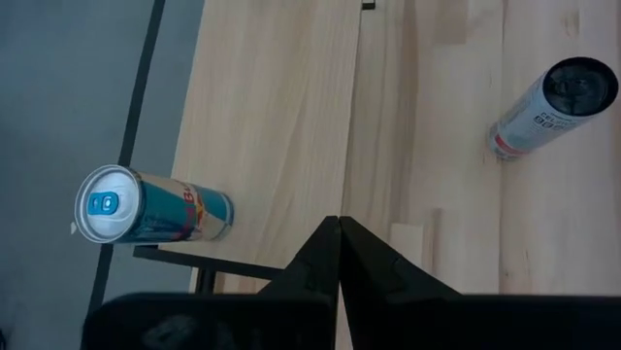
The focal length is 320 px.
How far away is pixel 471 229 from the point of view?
0.408m

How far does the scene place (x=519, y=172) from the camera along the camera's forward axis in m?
0.408

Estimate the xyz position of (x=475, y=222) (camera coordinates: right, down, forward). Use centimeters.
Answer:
(21.4, 5.8, 40.9)

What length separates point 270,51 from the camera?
13.96 inches

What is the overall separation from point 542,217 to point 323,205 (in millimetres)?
293

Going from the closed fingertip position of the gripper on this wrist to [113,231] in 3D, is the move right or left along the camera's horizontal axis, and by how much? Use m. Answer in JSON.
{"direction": "left", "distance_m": 0.139}

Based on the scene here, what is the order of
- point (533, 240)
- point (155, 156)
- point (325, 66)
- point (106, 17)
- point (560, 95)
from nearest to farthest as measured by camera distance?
point (560, 95) < point (325, 66) < point (533, 240) < point (155, 156) < point (106, 17)

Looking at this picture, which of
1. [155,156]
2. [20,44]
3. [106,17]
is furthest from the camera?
[20,44]

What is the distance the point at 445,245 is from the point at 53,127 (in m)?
2.119

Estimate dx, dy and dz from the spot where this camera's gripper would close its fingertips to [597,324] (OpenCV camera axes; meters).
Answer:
(0.022, -0.003, -0.074)

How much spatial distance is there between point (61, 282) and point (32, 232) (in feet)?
1.101

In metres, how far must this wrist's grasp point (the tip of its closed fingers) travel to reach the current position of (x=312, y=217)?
0.200

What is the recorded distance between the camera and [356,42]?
0.333 metres

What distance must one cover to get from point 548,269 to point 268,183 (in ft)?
1.169

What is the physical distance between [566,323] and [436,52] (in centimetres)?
49.7

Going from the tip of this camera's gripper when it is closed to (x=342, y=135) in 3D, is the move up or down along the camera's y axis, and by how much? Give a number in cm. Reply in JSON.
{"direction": "up", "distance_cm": 6.2}

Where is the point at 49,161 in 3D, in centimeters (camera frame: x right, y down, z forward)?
(-142.9, -8.7, 169.0)

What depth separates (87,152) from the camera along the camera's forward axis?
1645 mm

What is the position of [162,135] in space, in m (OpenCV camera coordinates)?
(-0.747, -0.210, 1.558)

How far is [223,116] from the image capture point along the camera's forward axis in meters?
0.351

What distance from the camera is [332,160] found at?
1.033 feet

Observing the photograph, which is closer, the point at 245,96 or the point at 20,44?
the point at 245,96

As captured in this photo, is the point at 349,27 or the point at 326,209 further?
the point at 349,27

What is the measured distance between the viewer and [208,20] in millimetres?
380

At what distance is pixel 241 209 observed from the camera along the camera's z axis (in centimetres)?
32.6

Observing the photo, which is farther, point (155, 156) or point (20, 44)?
point (20, 44)

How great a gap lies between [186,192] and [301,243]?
4.60 inches
